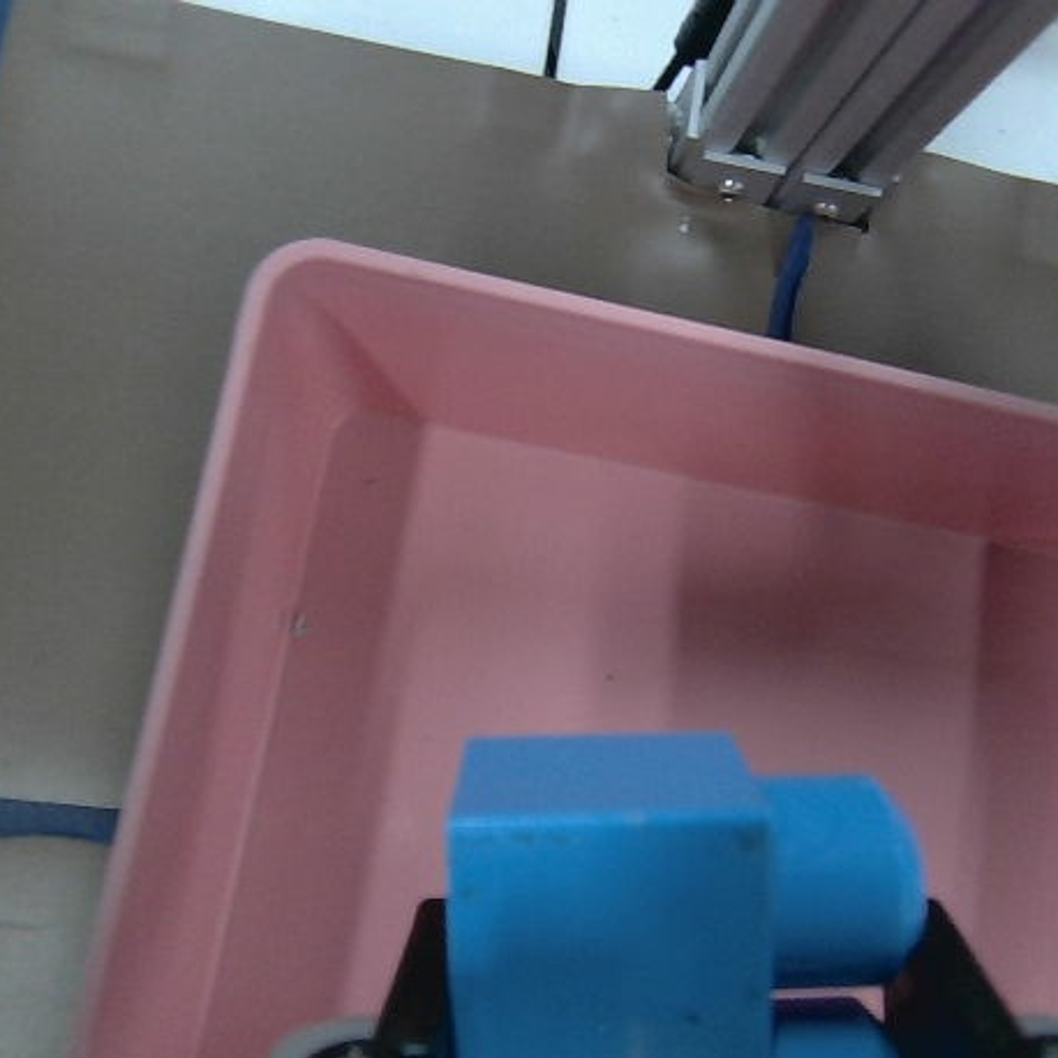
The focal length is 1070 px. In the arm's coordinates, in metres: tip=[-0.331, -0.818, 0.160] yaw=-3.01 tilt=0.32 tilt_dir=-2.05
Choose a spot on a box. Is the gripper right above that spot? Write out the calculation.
Box: at (502, 509)
Going straight down, the gripper lands at: (692, 942)
Offset right in the picture ≈ -0.016 m
Offset up in the picture ≈ 0.096 m
Picture right, in the arm's axes = (cos(yaw), sin(yaw)) = (cos(-3.01), sin(-3.01)) = (-0.991, -0.131)
Picture up, in the arm's axes = (-sin(yaw), cos(yaw)) = (0.131, -0.991)
Move = offset right × picture right + offset up × picture up = -0.016 × (-0.991, -0.131) + 0.096 × (0.131, -0.991) = (0.028, -0.093) m
Target = tip + move = (-0.331, -0.818) + (0.028, -0.093) = (-0.303, -0.911) m
Length of the move = √(0.028² + (-0.093)²) = 0.097 m
Lined up (within 0.02 m)? 0.097 ≥ 0.02, so no
